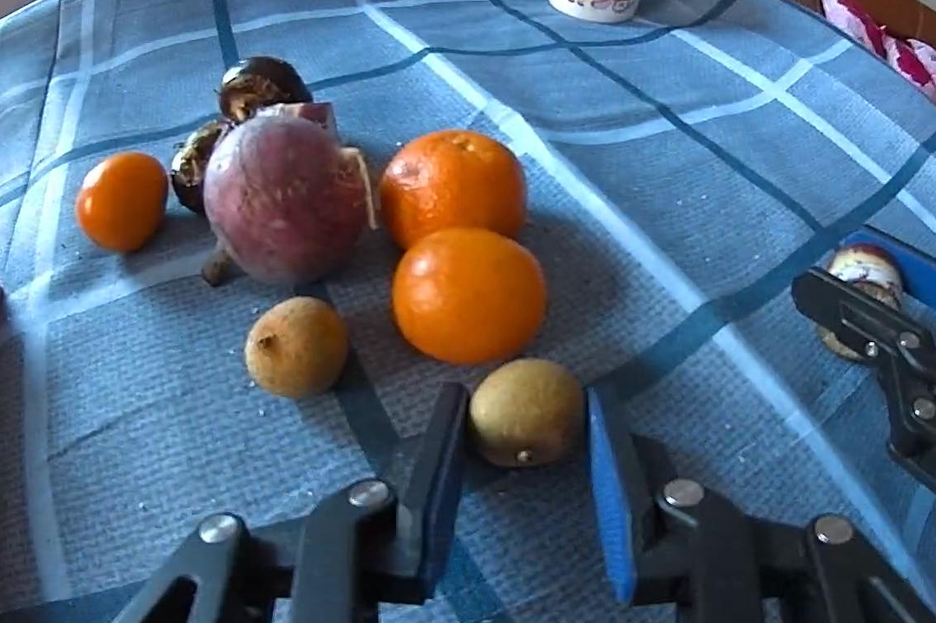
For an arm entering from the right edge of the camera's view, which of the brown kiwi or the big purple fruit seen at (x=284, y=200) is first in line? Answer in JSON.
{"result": "the brown kiwi"}

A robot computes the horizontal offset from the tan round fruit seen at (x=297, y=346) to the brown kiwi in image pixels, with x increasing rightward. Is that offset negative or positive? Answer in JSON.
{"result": "positive"}

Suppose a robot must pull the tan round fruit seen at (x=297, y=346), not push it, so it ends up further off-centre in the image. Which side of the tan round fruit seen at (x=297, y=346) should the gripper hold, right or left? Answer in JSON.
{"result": "left"}

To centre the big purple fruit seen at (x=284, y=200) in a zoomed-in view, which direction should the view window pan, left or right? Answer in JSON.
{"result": "left"}

